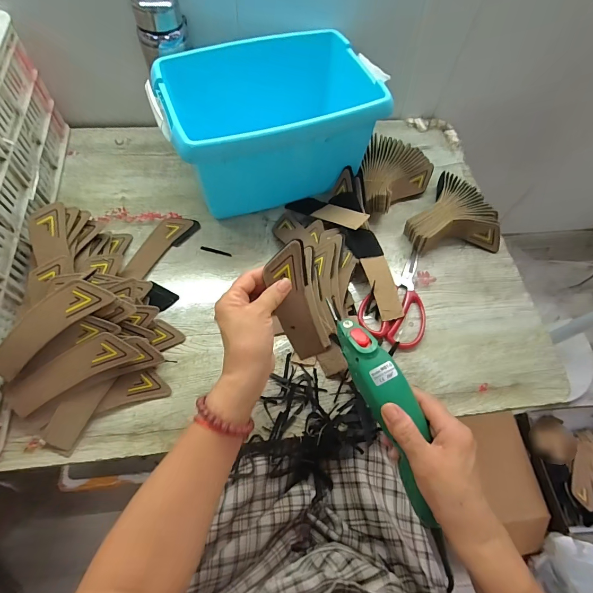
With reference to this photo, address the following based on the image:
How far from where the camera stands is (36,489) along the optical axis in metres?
0.73

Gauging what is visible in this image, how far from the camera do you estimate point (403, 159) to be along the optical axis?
24.68 inches

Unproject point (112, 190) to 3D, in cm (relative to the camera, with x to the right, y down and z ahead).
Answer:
(-32.8, -18.9, 60.6)

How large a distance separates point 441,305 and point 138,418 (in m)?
0.46

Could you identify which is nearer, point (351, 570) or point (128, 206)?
point (351, 570)

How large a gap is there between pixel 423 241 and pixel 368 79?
0.861 feet

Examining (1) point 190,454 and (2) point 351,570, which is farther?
(2) point 351,570

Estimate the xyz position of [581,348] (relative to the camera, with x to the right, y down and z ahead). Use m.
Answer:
(0.893, 0.164, 1.069)

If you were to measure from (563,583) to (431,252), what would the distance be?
30.51 inches

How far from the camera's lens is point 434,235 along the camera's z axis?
1.823ft

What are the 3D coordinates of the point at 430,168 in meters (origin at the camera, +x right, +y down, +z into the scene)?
(0.245, -0.233, 0.623)

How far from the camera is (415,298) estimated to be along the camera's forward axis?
20.98 inches

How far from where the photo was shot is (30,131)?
53.8cm

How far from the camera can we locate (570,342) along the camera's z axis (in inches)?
43.16

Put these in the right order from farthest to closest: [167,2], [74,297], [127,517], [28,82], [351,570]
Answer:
[28,82], [167,2], [74,297], [351,570], [127,517]

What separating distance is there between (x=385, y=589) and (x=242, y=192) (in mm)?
527

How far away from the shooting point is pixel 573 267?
4.322 feet

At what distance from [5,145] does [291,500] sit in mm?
617

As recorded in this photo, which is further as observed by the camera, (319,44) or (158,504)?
(319,44)

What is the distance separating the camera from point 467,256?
588mm

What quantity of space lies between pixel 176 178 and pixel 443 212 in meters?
0.48

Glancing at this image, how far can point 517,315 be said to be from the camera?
0.53 meters

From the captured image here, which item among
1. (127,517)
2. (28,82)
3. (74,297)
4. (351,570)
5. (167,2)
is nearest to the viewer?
(127,517)
